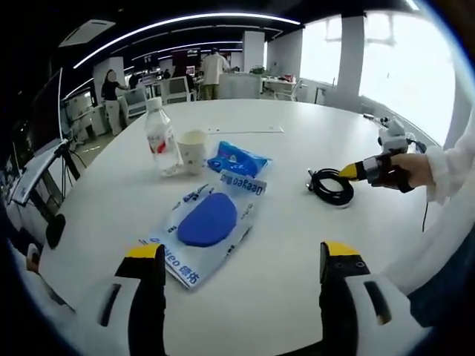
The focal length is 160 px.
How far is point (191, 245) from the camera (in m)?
0.204
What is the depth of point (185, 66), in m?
2.377
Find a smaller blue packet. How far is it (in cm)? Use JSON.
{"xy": [233, 159], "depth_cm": 36.5}
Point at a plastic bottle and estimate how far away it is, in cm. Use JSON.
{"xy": [162, 144], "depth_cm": 28.1}
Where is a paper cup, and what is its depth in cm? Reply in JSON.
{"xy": [191, 141], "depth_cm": 30.8}
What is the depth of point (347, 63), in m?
1.823
